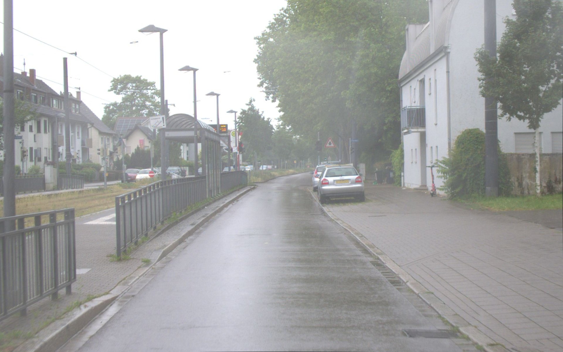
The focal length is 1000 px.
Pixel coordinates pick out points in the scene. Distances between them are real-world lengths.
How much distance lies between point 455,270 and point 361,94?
4417cm

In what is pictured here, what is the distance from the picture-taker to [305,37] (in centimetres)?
6654

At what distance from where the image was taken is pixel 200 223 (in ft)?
76.6

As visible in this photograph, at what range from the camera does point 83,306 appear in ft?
32.6

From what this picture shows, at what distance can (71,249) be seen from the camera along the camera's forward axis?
11.4 meters

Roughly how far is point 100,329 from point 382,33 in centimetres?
5111

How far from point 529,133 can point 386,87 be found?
20742 mm

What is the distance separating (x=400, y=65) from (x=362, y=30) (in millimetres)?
4876

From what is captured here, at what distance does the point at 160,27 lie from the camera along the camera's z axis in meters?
23.7

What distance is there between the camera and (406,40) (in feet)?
192

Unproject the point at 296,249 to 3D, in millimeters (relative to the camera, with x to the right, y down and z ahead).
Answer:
(294, 1371, 18060)

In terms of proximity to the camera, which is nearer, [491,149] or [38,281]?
[38,281]

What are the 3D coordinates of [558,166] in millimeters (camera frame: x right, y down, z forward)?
(9376, -210, 33737)

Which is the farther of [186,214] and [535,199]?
[535,199]

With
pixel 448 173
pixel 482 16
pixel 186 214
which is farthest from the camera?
pixel 448 173

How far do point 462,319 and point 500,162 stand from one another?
77.9ft

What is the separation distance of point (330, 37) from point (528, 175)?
26.9m

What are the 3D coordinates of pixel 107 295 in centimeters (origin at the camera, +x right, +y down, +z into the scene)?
(-193, 138, 1127)

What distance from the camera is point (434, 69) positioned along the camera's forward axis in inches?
1767

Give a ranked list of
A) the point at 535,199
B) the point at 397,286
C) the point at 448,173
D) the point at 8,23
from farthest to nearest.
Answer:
the point at 448,173 → the point at 535,199 → the point at 397,286 → the point at 8,23

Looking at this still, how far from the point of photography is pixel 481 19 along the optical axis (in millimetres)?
37679

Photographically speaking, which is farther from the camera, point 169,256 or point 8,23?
point 169,256

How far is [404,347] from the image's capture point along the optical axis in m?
8.68
